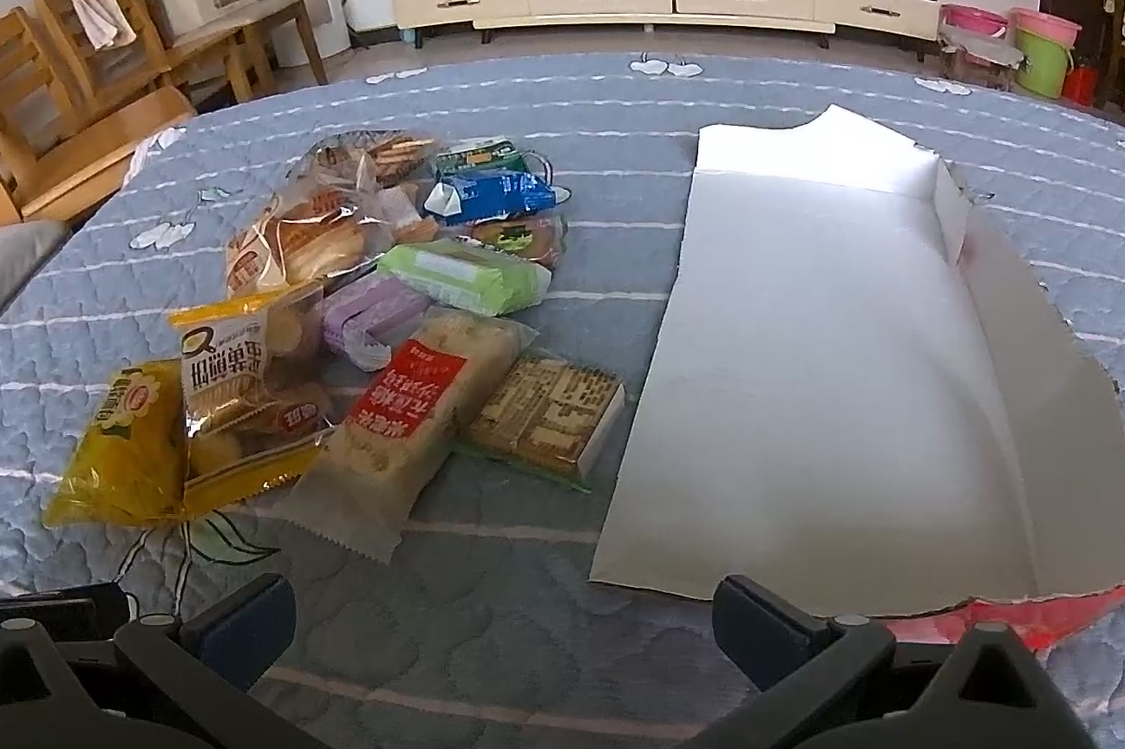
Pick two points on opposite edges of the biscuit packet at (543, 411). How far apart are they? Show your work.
Actual size ≈ 3.6 cm
Edges: (492, 394), (605, 433)
Size in pixels = √((605 − 492)² + (433 − 394)²) = 120 px
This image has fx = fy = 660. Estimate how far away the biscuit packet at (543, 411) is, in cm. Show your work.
Depth = focal length × actual size / size in pixels = 660 × 3.6 / 120 = 19.8 cm
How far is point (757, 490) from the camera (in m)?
0.175
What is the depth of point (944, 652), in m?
0.074
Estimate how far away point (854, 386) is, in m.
0.196
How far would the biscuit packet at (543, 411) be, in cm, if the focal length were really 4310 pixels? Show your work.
Depth = focal length × actual size / size in pixels = 4310 × 3.6 / 120 = 129.3 cm
